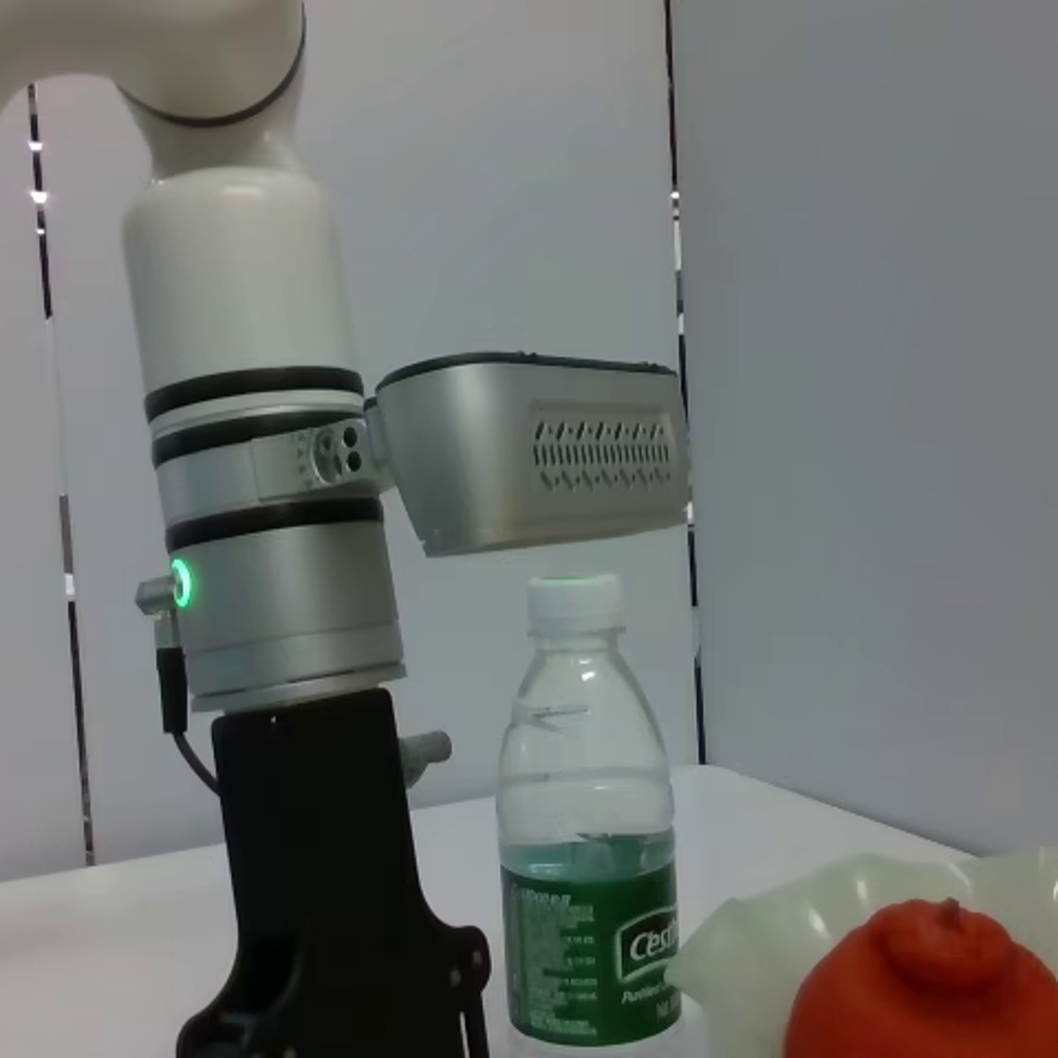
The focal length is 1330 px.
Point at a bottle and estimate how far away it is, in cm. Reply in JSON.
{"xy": [583, 770], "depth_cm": 43.3}
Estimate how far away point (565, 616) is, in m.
0.438
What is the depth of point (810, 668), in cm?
82.0
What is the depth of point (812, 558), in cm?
81.2
